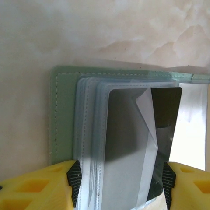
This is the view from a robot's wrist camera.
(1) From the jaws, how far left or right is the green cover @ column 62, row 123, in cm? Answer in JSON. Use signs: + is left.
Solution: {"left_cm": 3.1}
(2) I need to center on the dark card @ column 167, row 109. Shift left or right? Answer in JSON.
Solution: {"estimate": "right"}
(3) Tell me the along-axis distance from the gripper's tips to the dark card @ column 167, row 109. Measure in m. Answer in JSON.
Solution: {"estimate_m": 0.026}
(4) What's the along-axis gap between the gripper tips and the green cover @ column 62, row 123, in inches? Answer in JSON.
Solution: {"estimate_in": 0.3}
